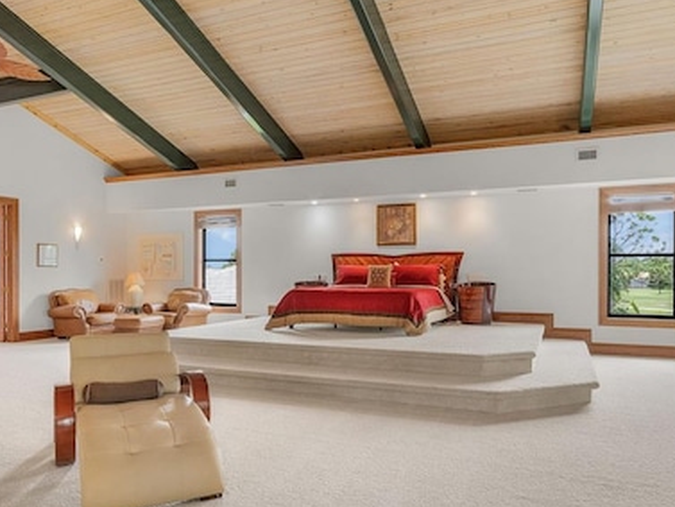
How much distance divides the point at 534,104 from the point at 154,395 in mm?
6099

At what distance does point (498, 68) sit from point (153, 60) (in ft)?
14.5

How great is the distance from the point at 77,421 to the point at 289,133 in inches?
255

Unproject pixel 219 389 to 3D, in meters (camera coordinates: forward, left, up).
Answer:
(5.37, 1.15, -1.32)

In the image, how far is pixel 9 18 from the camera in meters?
6.95

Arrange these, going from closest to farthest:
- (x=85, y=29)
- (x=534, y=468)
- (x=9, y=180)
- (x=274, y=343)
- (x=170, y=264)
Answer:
(x=534, y=468) → (x=274, y=343) → (x=85, y=29) → (x=9, y=180) → (x=170, y=264)

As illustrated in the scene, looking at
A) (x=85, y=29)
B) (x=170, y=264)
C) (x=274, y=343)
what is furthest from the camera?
(x=170, y=264)

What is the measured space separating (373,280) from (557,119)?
10.8ft

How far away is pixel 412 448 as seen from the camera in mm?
3558

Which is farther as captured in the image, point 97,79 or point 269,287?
point 269,287

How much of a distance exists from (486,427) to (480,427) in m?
0.04

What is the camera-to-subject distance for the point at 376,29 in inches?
242

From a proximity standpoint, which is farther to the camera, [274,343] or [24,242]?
[24,242]

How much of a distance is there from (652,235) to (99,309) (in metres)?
8.62

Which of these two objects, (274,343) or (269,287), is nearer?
(274,343)

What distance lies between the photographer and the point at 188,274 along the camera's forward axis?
10.5 meters

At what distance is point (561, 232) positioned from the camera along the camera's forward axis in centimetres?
797

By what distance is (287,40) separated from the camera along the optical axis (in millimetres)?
6882

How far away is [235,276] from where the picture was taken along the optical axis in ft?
33.5

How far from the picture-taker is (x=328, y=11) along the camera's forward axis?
6.40 meters

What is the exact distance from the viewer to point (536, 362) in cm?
562

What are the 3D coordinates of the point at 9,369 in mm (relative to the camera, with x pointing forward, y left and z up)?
(6422, 3807, -1357)

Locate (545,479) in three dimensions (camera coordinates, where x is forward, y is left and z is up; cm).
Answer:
(305, -114, -124)
